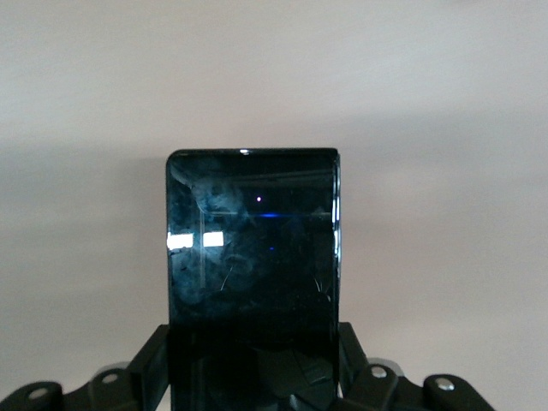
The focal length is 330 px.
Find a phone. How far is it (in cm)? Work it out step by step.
Position in the image: (253, 231)
Opposite edges: (169, 279), (338, 279)
Size in the image = 338 − 169 = 169 px
True size ≈ 7.0 cm
Depth = focal length × true size ÷ size in the image = 330 × 7.0 ÷ 169 = 13.7 cm
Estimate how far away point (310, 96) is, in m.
0.183
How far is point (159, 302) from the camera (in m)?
0.200
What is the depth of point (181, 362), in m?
0.137
